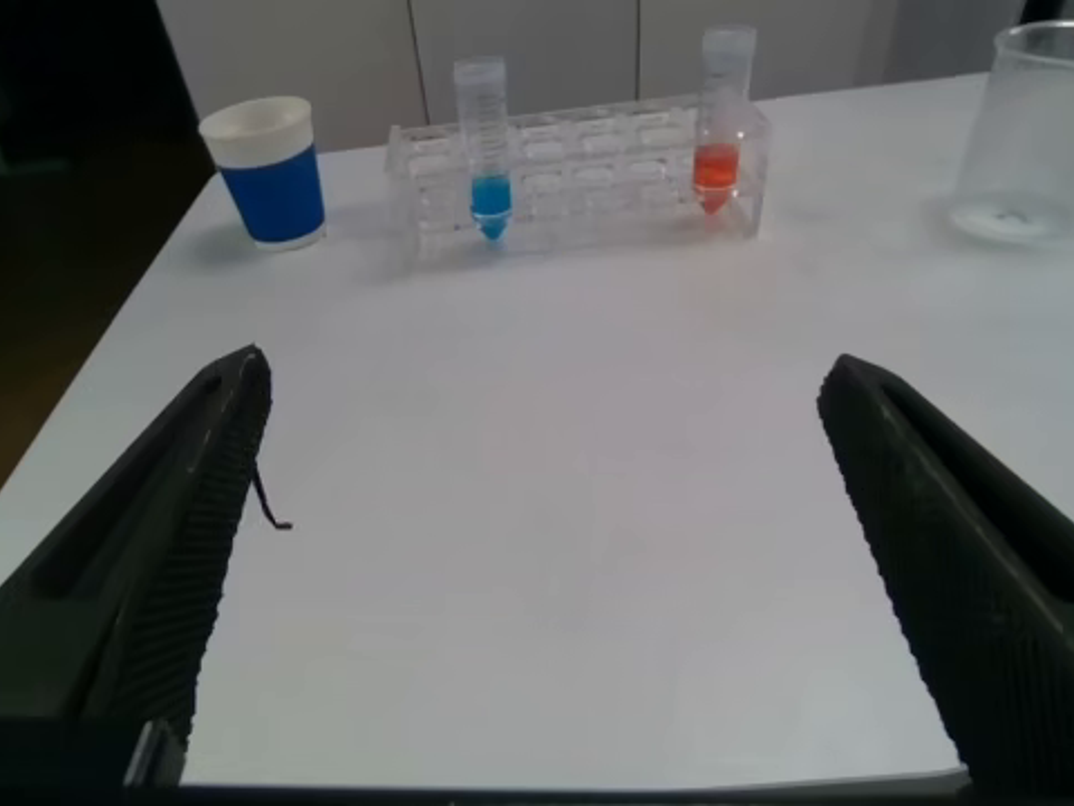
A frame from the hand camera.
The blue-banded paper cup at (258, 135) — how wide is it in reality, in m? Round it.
0.06 metres

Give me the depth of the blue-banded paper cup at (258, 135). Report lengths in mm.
471 millimetres

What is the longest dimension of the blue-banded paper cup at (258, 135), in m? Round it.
0.11 metres

